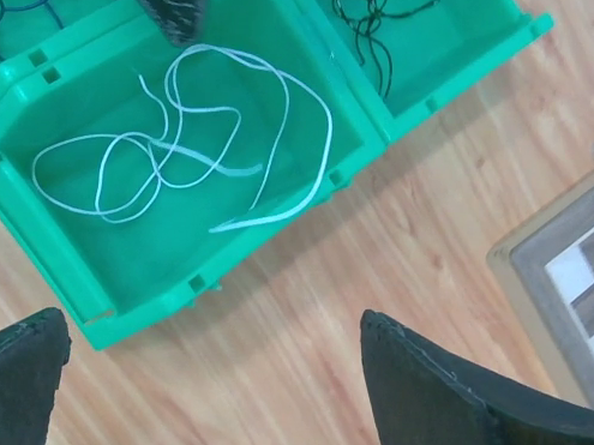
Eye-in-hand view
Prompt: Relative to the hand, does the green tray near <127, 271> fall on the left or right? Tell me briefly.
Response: Easy: left.

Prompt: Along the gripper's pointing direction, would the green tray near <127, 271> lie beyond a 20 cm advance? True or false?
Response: false

